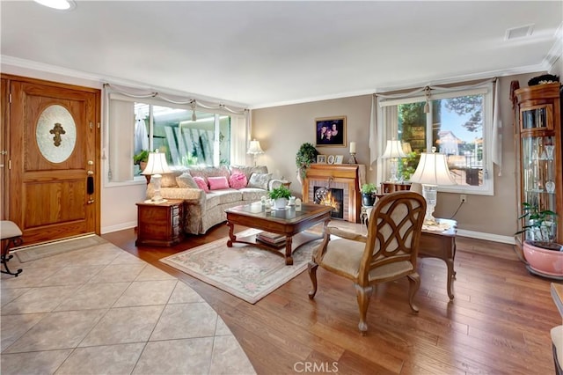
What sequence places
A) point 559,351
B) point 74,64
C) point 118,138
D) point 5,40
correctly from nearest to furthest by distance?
point 559,351 → point 5,40 → point 74,64 → point 118,138

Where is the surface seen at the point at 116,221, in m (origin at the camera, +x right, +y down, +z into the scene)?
(-2.71, 0.56, 4.48)

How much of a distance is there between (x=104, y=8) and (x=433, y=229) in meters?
3.35

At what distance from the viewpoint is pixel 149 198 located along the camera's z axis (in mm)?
4254

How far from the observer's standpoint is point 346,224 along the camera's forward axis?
4.95m

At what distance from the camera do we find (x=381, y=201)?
1736 mm

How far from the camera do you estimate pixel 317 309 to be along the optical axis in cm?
216

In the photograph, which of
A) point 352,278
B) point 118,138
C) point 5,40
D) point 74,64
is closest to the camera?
point 352,278

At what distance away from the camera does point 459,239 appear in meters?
4.02

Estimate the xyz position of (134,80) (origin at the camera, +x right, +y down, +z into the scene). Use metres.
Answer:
(-2.39, -1.73, 4.41)

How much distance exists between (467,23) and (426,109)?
1.97 meters

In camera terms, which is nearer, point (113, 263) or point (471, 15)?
point (471, 15)

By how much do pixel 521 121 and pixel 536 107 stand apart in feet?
0.71

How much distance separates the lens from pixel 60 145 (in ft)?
12.7

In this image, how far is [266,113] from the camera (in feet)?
21.4

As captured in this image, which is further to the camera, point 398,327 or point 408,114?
point 408,114

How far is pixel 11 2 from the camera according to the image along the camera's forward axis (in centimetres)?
217

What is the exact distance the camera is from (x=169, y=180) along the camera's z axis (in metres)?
4.46

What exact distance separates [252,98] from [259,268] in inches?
158

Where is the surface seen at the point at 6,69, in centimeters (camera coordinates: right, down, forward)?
(-341, -147, 338)

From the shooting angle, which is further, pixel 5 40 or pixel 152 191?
pixel 152 191

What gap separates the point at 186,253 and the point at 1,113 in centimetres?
285

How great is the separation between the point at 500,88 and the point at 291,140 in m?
3.69
